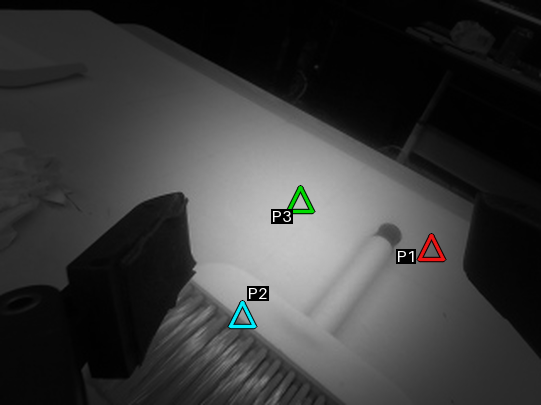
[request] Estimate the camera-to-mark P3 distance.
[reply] Roughly 35.2 cm from the viewpoint.
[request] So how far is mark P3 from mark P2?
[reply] Estimated: 16.3 cm.
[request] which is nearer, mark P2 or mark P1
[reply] The nearer one is mark P2.
